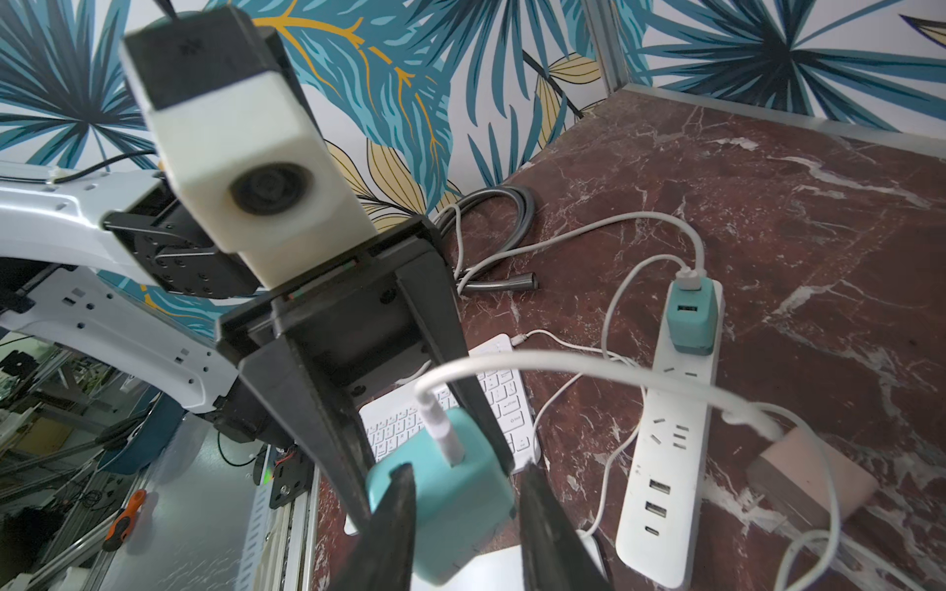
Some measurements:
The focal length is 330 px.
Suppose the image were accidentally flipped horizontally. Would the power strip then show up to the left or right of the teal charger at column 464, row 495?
Left.
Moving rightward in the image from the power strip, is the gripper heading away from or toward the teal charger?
Away from.
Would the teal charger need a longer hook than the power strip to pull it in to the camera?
No.
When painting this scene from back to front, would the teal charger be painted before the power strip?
No.
